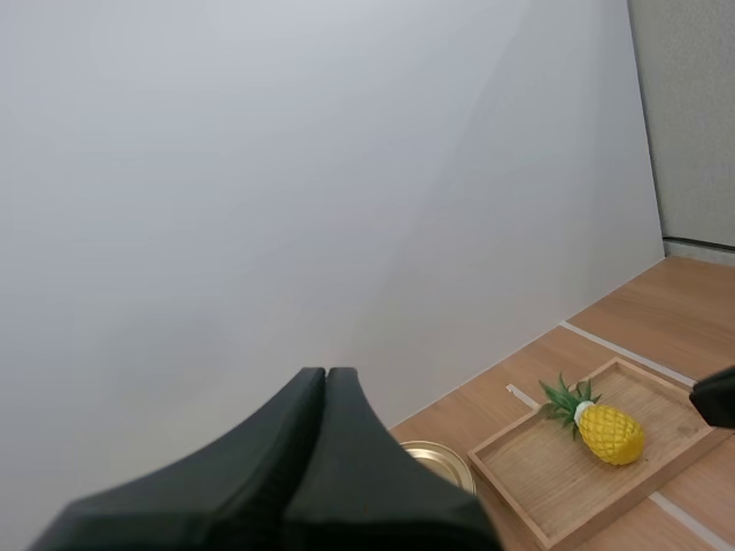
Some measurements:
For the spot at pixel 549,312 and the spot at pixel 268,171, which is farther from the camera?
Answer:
The more distant is the spot at pixel 549,312.
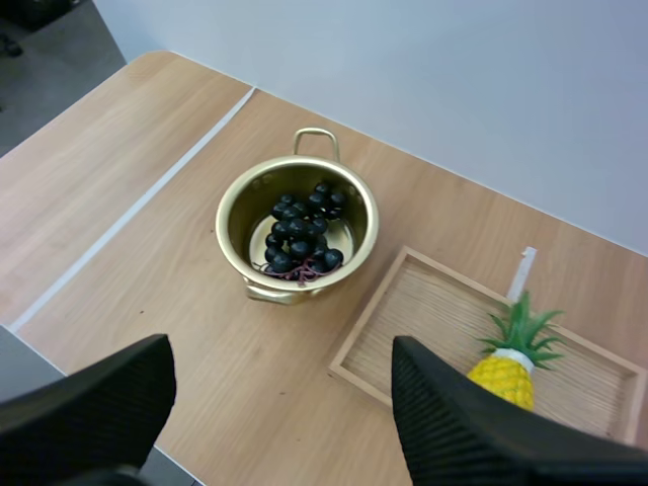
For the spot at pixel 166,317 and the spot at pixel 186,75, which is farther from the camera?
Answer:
The more distant is the spot at pixel 186,75.
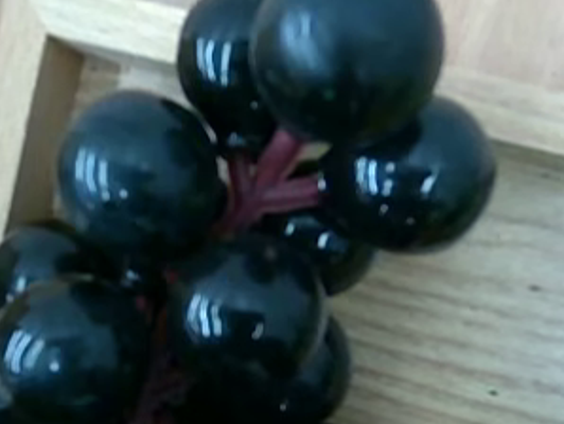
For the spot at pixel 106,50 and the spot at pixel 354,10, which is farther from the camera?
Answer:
The more distant is the spot at pixel 106,50.
